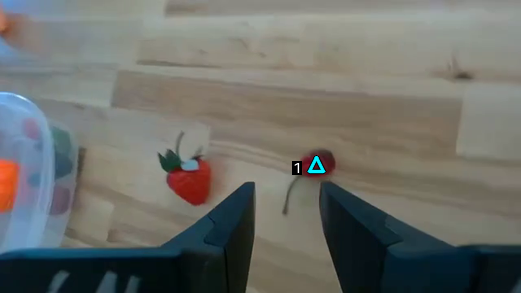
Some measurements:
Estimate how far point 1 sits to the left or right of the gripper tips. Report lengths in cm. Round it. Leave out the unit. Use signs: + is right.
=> 2
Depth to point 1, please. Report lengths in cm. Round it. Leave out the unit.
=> 17
